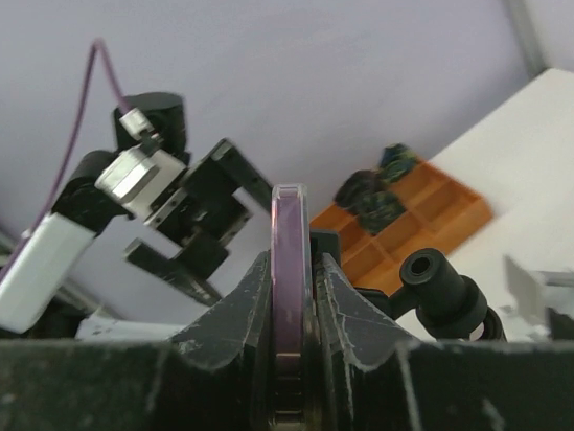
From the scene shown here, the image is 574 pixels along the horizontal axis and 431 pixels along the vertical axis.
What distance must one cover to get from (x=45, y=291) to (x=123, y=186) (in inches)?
9.22

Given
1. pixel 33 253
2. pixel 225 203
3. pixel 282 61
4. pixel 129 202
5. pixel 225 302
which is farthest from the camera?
pixel 282 61

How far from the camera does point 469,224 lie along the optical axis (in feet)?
2.293

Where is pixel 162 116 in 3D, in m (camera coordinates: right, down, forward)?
(-0.120, -0.096, 0.441)

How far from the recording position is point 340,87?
85.2cm

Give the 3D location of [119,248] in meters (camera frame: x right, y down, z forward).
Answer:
(-0.324, 0.064, 0.888)

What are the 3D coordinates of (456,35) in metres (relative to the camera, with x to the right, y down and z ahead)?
(0.330, -0.351, 0.862)

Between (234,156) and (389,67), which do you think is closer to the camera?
(234,156)

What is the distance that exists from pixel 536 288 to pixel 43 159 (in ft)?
2.529

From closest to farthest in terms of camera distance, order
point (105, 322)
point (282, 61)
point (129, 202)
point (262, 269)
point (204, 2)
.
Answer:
point (262, 269), point (129, 202), point (105, 322), point (204, 2), point (282, 61)

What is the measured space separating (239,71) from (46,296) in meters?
0.477

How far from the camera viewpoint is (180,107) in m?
0.449

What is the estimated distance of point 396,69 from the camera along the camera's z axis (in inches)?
34.05

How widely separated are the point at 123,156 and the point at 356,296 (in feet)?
1.077

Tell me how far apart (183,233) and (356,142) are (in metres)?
0.561

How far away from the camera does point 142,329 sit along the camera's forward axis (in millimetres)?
635

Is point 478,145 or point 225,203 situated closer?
point 225,203

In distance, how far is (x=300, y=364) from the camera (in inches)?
4.23

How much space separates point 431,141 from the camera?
0.955m

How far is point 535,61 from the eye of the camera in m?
0.909

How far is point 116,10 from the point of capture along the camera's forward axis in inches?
27.88

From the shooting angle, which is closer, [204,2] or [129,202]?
[129,202]

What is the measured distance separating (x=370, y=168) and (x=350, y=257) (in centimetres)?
24.9
